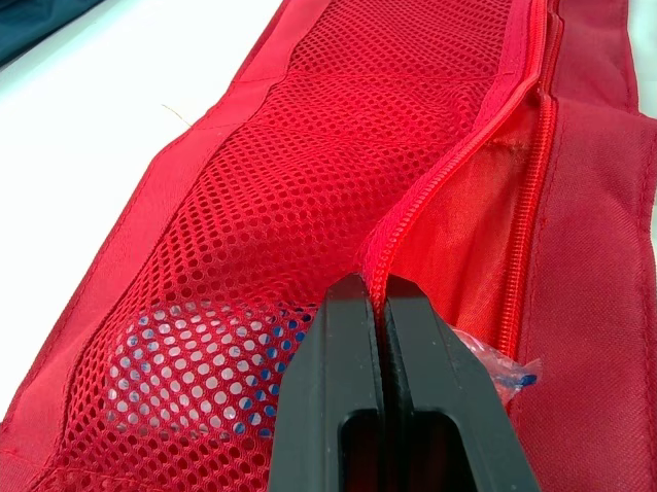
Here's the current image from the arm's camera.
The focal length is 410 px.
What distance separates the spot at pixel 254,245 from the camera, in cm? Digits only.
11.4
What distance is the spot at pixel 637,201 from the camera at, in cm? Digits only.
12.4
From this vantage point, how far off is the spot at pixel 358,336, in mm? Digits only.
67
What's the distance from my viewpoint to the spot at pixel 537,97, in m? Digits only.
0.147
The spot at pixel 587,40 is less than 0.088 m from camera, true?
No
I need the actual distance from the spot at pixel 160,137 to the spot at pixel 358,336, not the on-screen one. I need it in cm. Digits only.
16.9
